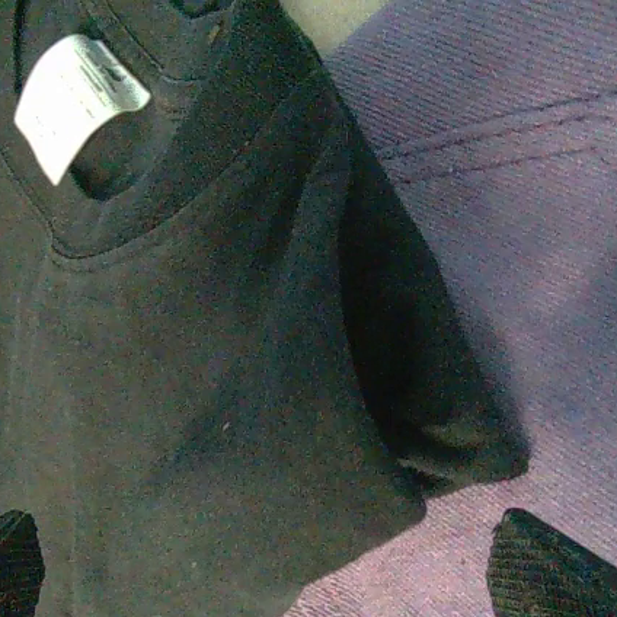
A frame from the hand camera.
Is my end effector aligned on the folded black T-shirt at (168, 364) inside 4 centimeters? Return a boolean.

True

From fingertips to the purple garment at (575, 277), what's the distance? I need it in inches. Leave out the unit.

3.3

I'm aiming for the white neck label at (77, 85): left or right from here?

left

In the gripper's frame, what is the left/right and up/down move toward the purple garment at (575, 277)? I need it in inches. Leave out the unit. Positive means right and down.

[2.6, -1.2]

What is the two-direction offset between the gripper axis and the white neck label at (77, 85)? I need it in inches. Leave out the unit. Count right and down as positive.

[-2.4, -2.5]

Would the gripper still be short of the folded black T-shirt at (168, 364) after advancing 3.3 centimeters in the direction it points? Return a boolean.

True

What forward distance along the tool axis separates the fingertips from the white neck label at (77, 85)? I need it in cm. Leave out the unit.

12.9

